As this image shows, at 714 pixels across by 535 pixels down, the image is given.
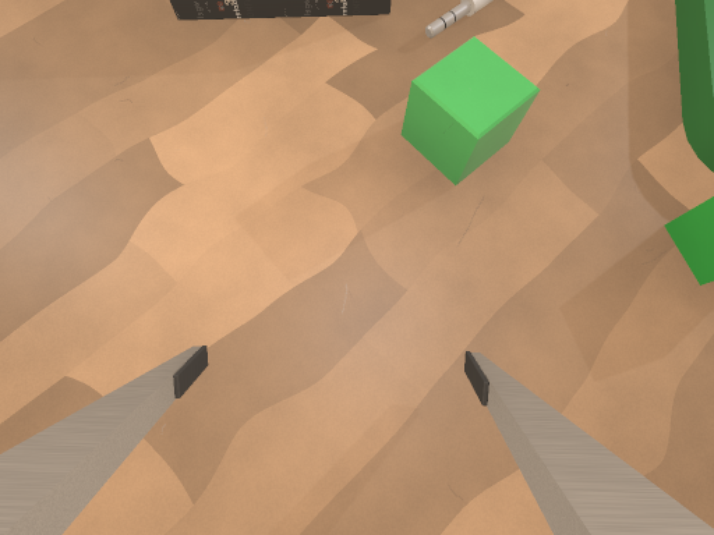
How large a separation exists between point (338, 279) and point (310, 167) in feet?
0.186

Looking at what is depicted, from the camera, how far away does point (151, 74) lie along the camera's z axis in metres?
0.212

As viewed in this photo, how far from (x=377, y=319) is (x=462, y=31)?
0.167 meters

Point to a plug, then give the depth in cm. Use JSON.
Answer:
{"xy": [455, 16], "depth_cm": 22.1}

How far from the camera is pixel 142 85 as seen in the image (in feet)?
0.687

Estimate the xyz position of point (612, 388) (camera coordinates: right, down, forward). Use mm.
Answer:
(102, 48, 167)

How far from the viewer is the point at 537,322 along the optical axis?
0.175 metres

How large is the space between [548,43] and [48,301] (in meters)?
0.273

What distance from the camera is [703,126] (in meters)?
0.198

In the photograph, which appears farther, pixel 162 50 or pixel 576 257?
pixel 162 50

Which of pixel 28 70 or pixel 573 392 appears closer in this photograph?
pixel 573 392

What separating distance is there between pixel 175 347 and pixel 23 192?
104 millimetres

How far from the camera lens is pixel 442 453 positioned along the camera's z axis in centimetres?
15.7

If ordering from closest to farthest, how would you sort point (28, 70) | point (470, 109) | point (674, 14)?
point (470, 109), point (28, 70), point (674, 14)

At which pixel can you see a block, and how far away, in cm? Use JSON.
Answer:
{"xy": [466, 109], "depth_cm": 16.4}

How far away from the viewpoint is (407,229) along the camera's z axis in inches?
7.38

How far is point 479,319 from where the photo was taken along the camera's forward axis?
17.5cm

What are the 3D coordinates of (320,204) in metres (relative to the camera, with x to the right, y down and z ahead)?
(-0.017, -0.029, 0.190)

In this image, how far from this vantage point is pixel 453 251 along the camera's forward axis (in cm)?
18.4
